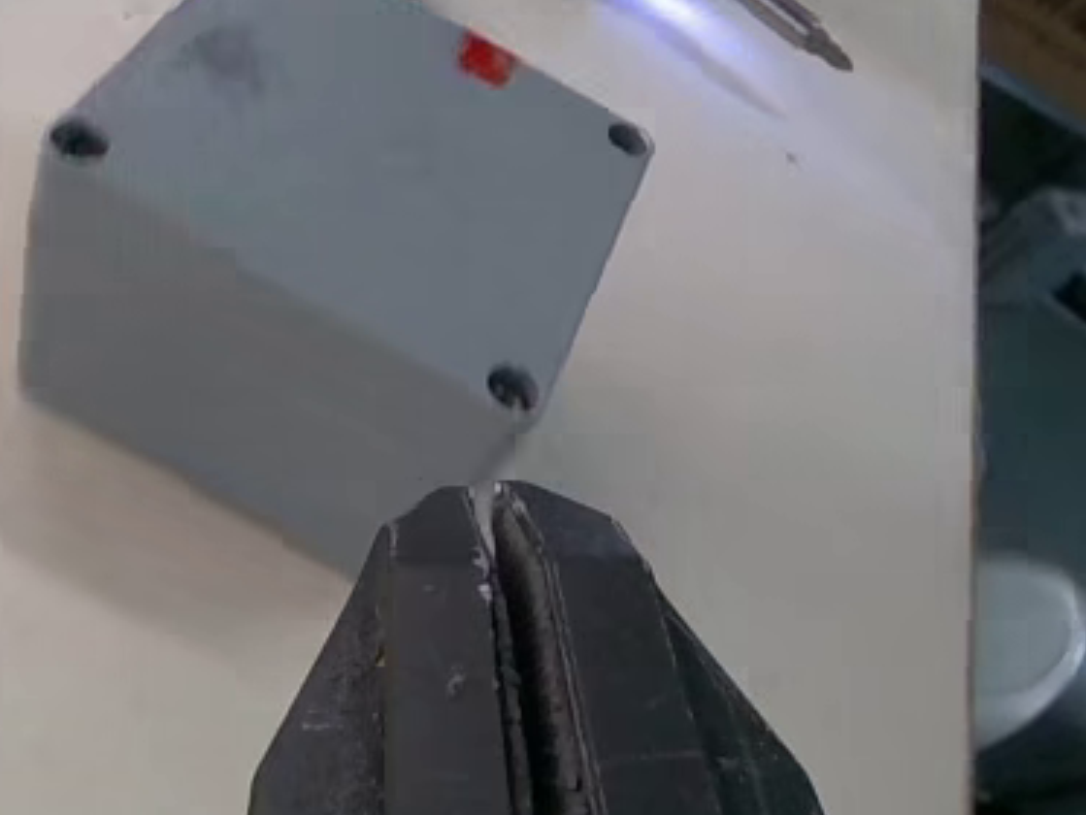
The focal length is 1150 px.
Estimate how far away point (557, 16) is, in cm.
30.3
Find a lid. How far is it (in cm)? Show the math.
Location: (347, 71)
Edge pixels: (151, 33), (587, 296)
Size in pixels = √((587 − 151)² + (296 − 33)²) = 509 px
Real size ≈ 7.5 cm
Depth = focal length × real size / size in pixels = 1150 × 7.5 / 509 = 16.9 cm
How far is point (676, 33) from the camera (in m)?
0.32
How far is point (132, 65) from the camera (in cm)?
16.4
